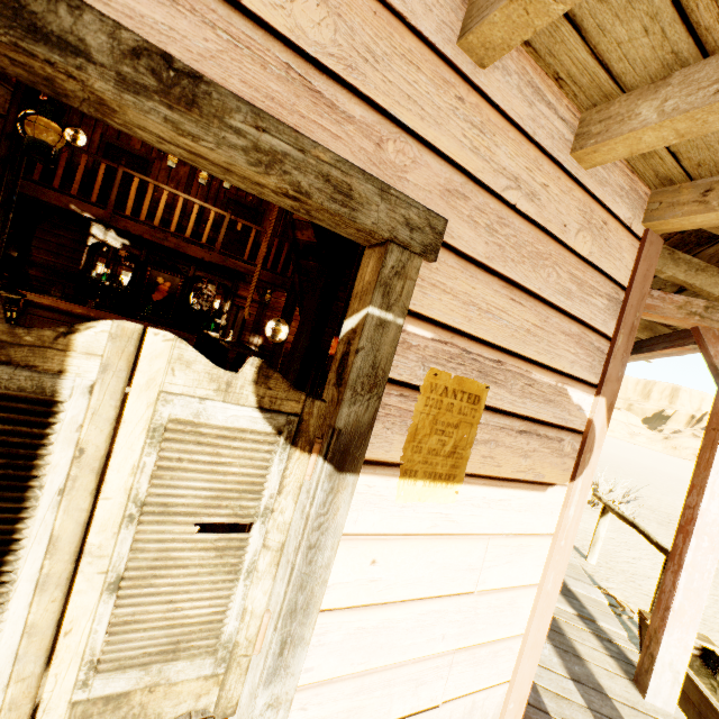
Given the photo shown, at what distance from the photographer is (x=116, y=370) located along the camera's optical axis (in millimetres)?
880

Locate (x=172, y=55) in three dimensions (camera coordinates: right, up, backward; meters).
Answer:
(-0.41, 0.67, -0.79)

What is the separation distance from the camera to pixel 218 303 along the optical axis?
9664 millimetres

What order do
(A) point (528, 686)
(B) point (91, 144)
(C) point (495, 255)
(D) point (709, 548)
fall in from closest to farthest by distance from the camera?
(C) point (495, 255), (A) point (528, 686), (D) point (709, 548), (B) point (91, 144)

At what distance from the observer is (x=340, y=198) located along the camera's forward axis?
1029mm

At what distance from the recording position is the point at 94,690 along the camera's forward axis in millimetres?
964

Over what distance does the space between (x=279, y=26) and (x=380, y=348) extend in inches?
35.3

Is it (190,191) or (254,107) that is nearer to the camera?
(254,107)

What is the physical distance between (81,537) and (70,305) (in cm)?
721

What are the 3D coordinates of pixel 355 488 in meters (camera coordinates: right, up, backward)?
(-0.01, -0.43, -1.21)

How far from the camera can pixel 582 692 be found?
2387mm

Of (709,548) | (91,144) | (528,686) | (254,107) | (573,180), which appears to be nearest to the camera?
(254,107)

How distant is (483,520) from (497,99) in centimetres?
168

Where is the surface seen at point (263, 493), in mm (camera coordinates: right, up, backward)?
(-297, -415, -1110)

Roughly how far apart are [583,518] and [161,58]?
34.3ft

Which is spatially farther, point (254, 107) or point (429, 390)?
point (429, 390)

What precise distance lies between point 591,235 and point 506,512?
4.42 ft

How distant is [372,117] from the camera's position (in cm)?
107

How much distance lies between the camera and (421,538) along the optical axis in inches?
56.3

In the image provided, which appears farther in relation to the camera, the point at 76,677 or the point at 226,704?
the point at 226,704

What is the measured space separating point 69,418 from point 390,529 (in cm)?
107

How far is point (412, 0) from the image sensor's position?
1.08 m

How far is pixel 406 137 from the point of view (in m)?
1.13
